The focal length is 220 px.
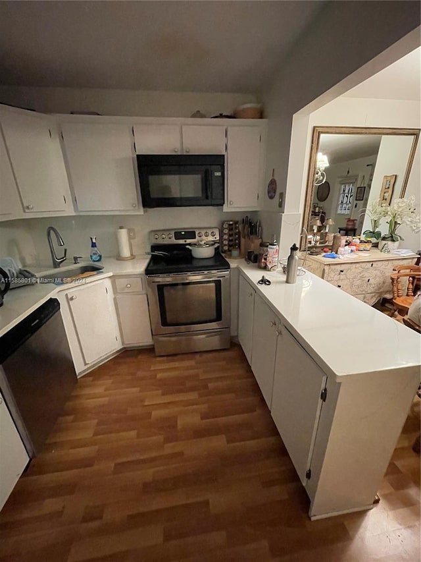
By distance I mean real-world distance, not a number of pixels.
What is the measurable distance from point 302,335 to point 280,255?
1.20 m

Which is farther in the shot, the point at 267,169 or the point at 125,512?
the point at 267,169

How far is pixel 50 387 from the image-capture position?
4.96 ft

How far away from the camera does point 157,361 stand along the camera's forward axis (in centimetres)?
224

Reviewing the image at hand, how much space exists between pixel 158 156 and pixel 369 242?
8.67ft

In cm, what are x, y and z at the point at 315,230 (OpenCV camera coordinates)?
(122, -58, 259)

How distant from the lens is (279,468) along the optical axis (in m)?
1.34

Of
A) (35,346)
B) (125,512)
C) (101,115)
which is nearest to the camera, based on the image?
(125,512)

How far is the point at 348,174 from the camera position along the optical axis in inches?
97.1

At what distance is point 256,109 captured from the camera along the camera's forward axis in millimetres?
2104

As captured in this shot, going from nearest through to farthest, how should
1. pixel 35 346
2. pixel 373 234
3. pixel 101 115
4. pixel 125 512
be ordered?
pixel 125 512
pixel 35 346
pixel 101 115
pixel 373 234

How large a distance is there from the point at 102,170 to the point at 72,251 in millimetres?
967

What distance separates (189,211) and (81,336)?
5.40 feet

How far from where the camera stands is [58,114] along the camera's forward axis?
6.21 feet

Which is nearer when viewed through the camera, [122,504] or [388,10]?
[388,10]

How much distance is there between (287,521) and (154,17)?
278 cm

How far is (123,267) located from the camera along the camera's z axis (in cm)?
216

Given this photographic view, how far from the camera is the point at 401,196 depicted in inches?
106

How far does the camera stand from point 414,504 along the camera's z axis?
1163mm

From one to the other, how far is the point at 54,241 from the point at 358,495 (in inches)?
123

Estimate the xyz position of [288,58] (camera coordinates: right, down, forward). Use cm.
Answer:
(57, -163, 164)

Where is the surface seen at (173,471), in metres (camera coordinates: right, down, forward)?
(-0.22, 1.14, 1.34)
